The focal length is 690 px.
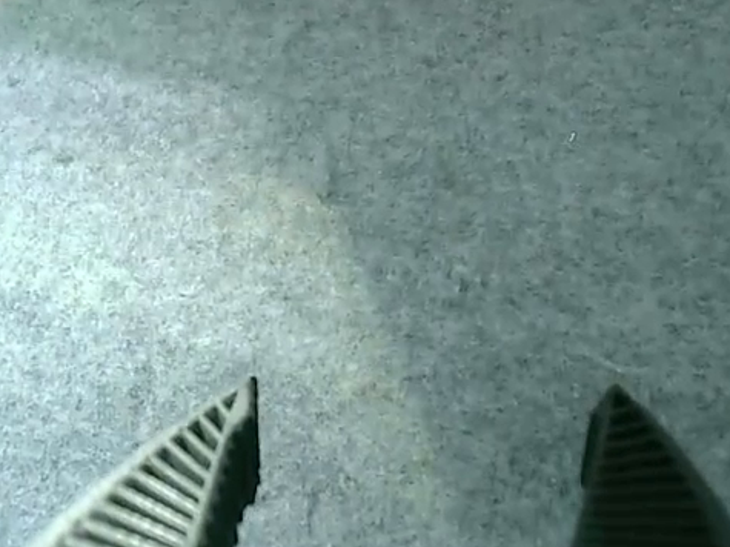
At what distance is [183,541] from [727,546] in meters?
0.066

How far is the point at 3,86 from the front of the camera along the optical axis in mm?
382

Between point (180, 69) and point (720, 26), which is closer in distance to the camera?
point (720, 26)

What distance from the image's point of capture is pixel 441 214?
30.3cm

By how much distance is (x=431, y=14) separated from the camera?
0.354 metres

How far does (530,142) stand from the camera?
1.024 ft

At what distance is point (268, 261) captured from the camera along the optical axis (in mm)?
306

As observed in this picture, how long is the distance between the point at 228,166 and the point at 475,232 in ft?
0.405

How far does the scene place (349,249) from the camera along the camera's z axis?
0.991 ft

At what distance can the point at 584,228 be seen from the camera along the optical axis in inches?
11.43

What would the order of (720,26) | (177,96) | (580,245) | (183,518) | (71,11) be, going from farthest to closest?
(71,11), (177,96), (720,26), (580,245), (183,518)

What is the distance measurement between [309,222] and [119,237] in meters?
0.093

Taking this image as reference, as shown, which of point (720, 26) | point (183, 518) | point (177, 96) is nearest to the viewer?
point (183, 518)

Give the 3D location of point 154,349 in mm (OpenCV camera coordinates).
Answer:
(-91, 33, 296)

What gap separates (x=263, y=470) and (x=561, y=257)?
0.146m

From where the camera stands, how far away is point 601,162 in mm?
303

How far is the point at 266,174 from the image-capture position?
32.7 centimetres

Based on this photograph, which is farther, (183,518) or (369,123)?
(369,123)

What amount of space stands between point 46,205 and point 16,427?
11.2cm

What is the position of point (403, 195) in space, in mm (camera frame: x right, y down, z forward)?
(17, -35, 310)

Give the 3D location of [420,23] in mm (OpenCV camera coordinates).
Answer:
(28, -125, 352)

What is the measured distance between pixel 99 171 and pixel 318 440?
181mm

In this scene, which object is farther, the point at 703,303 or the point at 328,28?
the point at 328,28
